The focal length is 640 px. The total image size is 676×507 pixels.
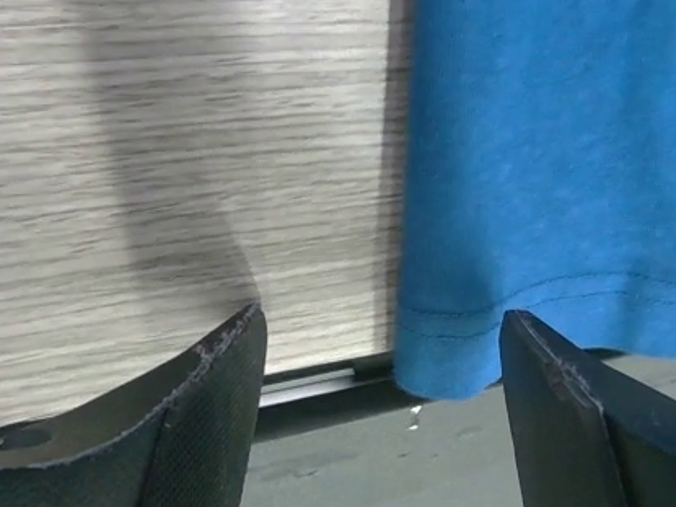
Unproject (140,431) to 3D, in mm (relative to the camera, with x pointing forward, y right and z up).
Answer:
(80, -24, -21)

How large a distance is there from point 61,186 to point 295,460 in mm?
95

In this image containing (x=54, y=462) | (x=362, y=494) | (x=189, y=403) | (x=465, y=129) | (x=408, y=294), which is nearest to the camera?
(x=54, y=462)

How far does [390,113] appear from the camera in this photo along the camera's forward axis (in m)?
0.14

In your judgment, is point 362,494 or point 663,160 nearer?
point 663,160

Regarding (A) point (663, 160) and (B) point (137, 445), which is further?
(A) point (663, 160)

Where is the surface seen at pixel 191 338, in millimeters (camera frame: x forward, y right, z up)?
(149, -33, -19)

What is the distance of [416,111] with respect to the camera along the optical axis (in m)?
0.13

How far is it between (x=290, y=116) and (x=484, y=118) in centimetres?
4.1

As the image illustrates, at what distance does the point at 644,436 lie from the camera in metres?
0.07

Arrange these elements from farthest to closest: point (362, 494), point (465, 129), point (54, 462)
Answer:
point (362, 494), point (465, 129), point (54, 462)

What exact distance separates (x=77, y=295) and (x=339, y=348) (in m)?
0.06

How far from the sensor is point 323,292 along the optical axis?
153 millimetres

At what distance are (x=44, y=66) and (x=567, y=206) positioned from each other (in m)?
0.12

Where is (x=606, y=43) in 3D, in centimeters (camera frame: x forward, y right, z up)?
(13.6, 6.0, 4.7)

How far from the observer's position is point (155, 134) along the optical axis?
125 mm

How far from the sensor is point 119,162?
0.13 m

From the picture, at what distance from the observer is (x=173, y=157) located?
0.13m

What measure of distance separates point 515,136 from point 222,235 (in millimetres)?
68

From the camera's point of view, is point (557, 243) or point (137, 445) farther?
point (557, 243)

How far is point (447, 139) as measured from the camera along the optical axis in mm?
135

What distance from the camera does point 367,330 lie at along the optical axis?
16.2 cm

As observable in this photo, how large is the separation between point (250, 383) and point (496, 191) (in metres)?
0.07
